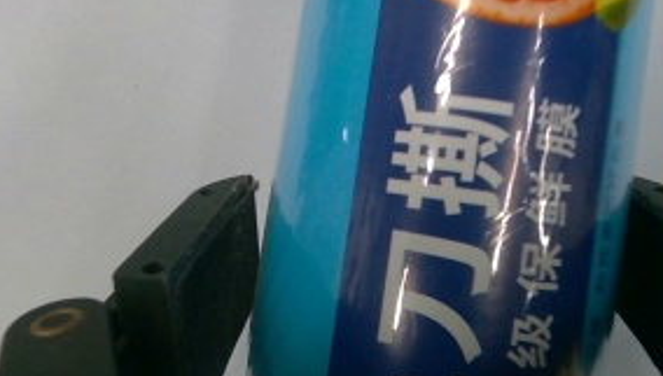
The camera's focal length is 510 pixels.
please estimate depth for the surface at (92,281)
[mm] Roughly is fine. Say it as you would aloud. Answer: One hundred thirty-three millimetres.
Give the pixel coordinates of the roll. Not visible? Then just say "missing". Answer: (454,223)
